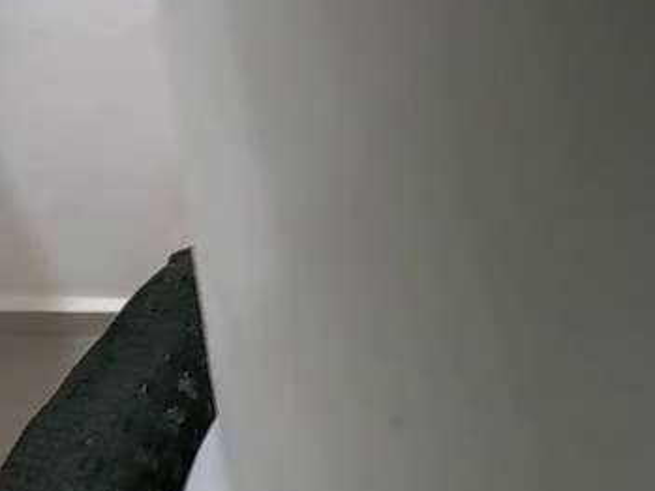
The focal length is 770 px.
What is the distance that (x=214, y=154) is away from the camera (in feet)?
0.21

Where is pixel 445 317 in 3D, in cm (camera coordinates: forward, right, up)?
(5.8, 0.9, -0.5)

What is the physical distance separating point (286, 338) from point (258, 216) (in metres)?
0.01

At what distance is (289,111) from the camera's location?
5.3cm

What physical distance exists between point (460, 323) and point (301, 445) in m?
0.02

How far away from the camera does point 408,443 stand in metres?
0.06

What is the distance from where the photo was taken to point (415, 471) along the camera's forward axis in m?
0.06

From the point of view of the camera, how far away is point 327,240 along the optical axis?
0.06m

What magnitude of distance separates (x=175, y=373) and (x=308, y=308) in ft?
0.07

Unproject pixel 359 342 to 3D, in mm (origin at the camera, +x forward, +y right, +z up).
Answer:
(62, 3, -8)

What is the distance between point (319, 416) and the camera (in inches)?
2.62

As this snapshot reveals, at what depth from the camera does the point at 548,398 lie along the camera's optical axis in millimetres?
58

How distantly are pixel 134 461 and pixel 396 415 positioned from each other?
2.5 centimetres

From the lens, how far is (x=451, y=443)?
0.200 ft

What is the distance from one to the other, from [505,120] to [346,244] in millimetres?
15

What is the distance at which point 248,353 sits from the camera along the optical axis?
7.2 centimetres

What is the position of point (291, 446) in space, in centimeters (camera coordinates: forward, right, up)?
(6.9, -0.3, -1.8)
